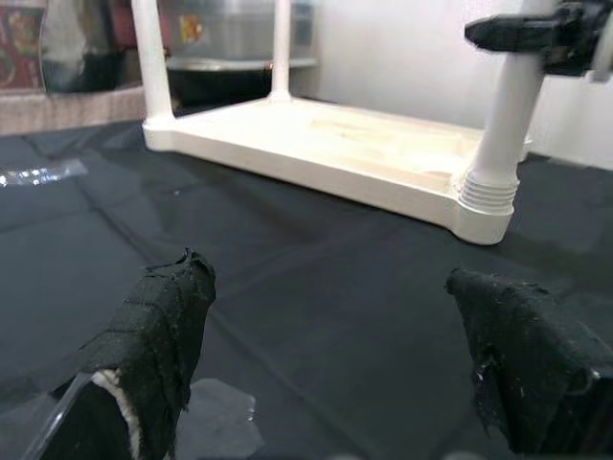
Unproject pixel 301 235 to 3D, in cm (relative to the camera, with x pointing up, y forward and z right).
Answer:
(-0.7, 38.1, -1.1)

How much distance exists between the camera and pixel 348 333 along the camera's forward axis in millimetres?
262

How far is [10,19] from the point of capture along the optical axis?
0.82 m

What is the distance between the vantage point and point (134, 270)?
0.31 m

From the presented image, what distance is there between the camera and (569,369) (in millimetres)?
62

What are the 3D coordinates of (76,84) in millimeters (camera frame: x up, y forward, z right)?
(341, 911, -563)

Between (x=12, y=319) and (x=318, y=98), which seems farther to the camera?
(x=318, y=98)

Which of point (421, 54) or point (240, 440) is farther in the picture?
point (421, 54)

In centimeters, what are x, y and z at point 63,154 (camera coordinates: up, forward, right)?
(10.3, 54.1, -35.2)

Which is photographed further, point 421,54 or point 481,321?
point 421,54

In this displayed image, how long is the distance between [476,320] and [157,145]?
1.829ft

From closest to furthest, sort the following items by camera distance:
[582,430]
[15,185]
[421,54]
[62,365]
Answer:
[582,430], [62,365], [15,185], [421,54]

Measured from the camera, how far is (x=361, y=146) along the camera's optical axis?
1.811 ft

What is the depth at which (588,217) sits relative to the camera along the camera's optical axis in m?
0.46

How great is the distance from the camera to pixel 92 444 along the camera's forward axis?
2.18 inches

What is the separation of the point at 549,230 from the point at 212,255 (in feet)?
1.17

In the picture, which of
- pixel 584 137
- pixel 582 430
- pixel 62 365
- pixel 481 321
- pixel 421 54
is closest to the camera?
pixel 582 430

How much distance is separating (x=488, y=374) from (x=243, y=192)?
0.41m

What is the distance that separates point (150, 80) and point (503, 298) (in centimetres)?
56.8

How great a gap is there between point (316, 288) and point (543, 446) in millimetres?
241

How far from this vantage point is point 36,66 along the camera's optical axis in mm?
868

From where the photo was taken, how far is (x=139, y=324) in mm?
67

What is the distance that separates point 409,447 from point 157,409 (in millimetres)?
165
